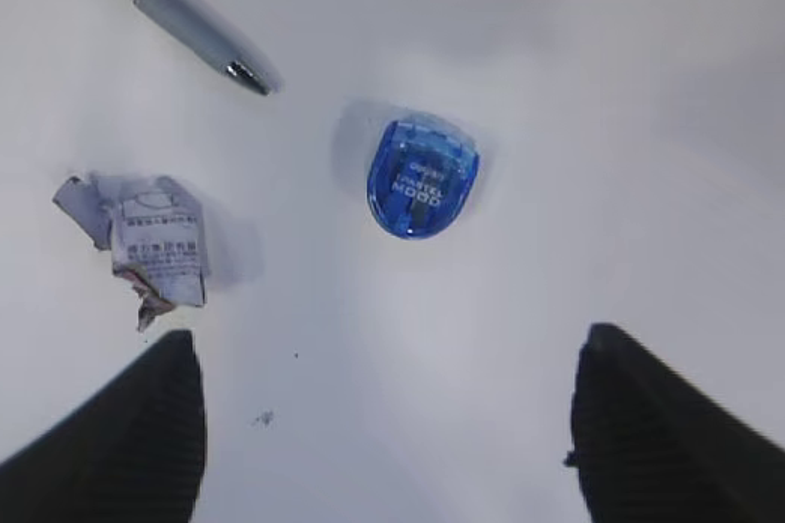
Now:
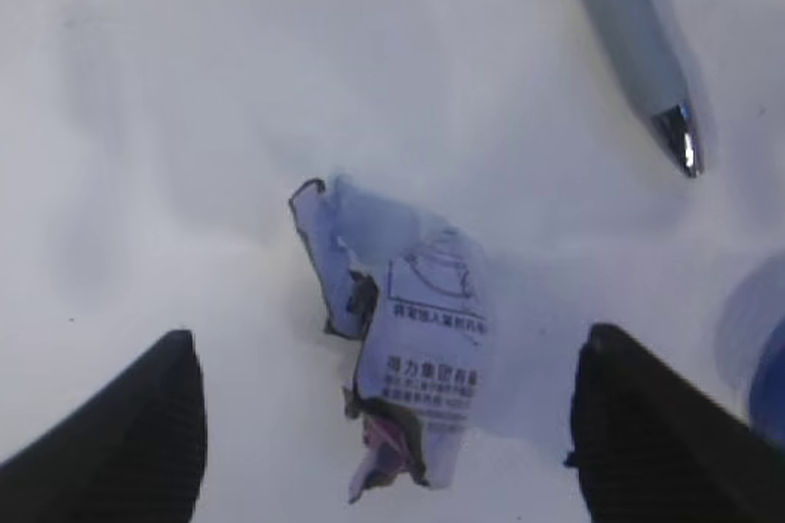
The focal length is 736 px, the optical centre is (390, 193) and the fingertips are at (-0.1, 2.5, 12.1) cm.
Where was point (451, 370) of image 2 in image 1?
[173, 244]
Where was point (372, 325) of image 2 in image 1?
[112, 234]
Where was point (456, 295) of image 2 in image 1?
[168, 207]
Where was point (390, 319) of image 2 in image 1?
[126, 229]
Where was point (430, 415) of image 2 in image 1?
[166, 269]
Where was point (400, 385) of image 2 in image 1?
[139, 258]
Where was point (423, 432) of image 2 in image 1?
[154, 273]
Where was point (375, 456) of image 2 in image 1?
[143, 300]
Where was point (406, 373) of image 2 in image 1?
[142, 252]
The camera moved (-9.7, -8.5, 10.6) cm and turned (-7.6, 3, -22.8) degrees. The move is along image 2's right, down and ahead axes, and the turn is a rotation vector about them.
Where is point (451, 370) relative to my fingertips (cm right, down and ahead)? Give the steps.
In image 1: (173, 244)
Lens distortion: small
With the camera's turn undone = (173, 244) rotated by (7.6, -3, 22.8) degrees = (146, 51)
Shift in y = 51 - 370 = -319 px
Pixels from centre = 51 - 193 = -142 px
Depth = (focal length * move down - pixels from centre * move ahead) / shift = (736 * (-8.5) - (-142) * 10.6) / (-319) = (-6256 - (-1505.2)) / (-319) = -4750.8 / (-319) = 14.9 cm
Right of the camera = (x - centre x) * depth / focal length = (451 - 390) * 14.9 / 736 = 1.2 cm
Down from the camera = (y - centre y) * depth / focal length = (370 - 193) * 14.9 / 736 = 3.6 cm
Offset = (right, down, depth) - fingertips = (1.2, 3.6, 14.9) - (-0.1, 2.5, 12.1) = (1.3, 1.1, 2.8) cm
Between the fingers? no
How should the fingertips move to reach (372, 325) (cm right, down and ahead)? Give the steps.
In image 1: (112, 234)
Lens distortion: small
With the camera's turn undone = (112, 234) rotated by (7.6, -3, 22.8) degrees = (90, 16)
Shift in y = 16 - 325 = -309 px
Pixels from centre = 16 - 193 = -177 px
Depth = (focal length * move down - pixels from centre * move ahead) / shift = (736 * (-8.5) - (-177) * 10.6) / (-309) = (-6256 - (-1876.2)) / (-309) = -4379.8 / (-309) = 14.2 cm
Right of the camera = (x - centre x) * depth / focal length = (372 - 390) * 14.2 / 736 = -0.3 cm
Down from the camera = (y - centre y) * depth / focal length = (325 - 193) * 14.2 / 736 = 2.5 cm
Offset = (right, down, depth) - fingertips = (-0.3, 2.5, 14.2) - (-0.1, 2.5, 12.1) = (-0.2, 0.0, 2.1) cm
Between the fingers? no
